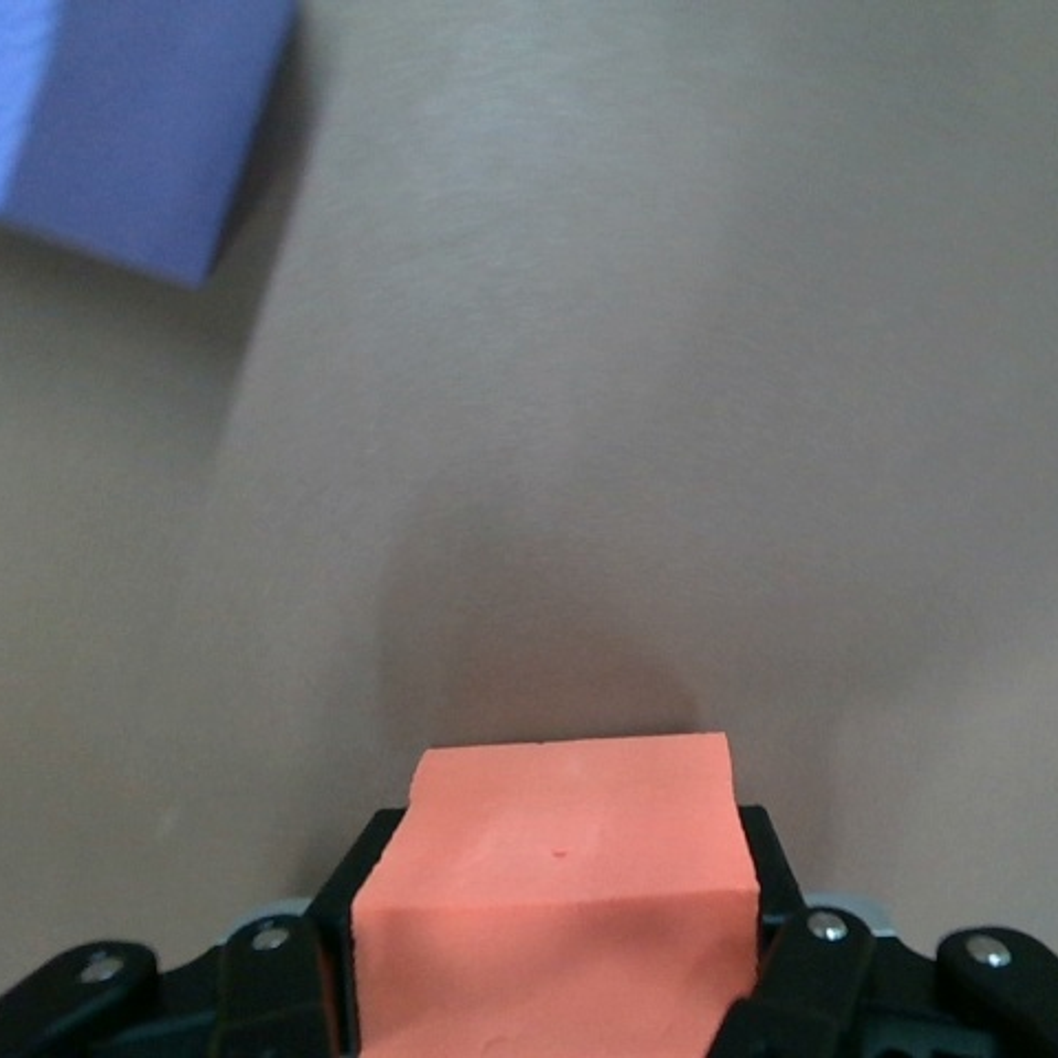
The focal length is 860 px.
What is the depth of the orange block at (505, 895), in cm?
11.9
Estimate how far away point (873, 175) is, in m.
0.167
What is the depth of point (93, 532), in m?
0.167
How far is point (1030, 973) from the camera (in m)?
0.100
